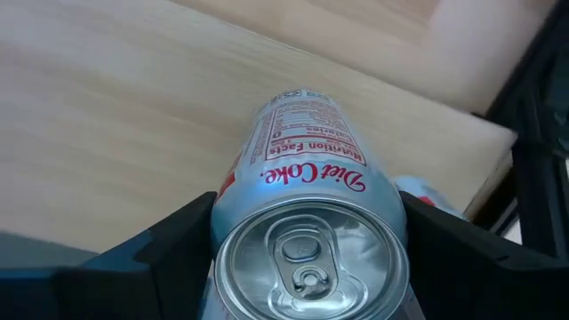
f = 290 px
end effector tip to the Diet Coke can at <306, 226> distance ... 2.6cm
